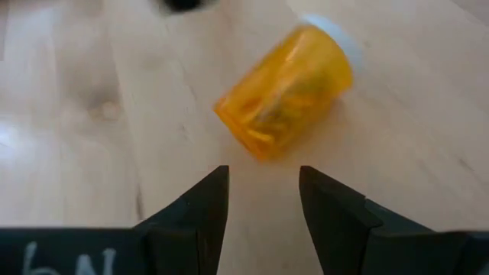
(1) Determine the axial distance between the fingertips and the orange bottle at pixel (x=286, y=87). (in inches) Number only.
Solution: 0.9
(2) how far left or right do the fingers have to go to be in line with the orange bottle at pixel (x=286, y=87)
(in inches)
Solution: 0.4 to the right
(3) Give the vertical distance between the gripper's pointing direction and the orange bottle at pixel (x=286, y=87) in the hand-mounted camera view. (in inches)
Solution: 1.5 up
